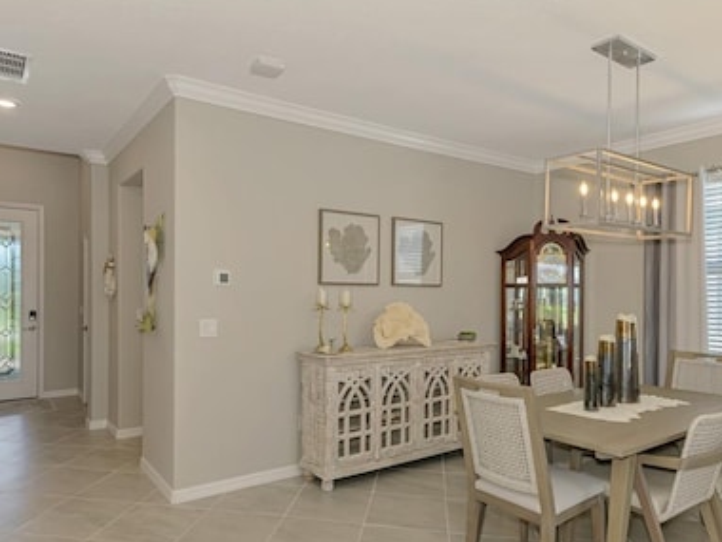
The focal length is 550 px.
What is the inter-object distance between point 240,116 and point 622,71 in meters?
2.26

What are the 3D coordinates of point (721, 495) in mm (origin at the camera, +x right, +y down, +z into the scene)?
(1626, 1023, 2553)

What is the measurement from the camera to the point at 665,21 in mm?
2693

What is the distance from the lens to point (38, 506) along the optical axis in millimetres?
3086

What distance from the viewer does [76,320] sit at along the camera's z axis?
6313 millimetres

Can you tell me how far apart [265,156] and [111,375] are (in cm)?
269

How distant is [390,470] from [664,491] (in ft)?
6.22

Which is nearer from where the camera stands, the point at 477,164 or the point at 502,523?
the point at 502,523

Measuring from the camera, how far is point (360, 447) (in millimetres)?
3626

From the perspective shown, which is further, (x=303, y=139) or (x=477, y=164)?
(x=477, y=164)

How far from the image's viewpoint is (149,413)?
368 cm

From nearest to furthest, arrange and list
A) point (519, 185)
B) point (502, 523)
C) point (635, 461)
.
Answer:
point (635, 461)
point (502, 523)
point (519, 185)

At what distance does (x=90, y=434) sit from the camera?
470 centimetres

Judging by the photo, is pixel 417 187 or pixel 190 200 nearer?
pixel 190 200

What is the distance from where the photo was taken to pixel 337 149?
4018 mm

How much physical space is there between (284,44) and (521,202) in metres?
3.25

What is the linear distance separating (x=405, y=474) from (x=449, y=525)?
2.85 feet

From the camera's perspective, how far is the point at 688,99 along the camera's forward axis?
3.76 m

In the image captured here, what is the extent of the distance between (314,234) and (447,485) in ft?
6.30

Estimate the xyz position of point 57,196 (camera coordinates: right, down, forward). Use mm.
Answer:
(-3478, -840, 6192)

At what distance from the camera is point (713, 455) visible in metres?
2.34

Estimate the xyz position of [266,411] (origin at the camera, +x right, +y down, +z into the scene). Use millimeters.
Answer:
(-635, 941, 3613)

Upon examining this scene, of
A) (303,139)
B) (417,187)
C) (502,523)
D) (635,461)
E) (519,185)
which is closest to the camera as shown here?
(635,461)
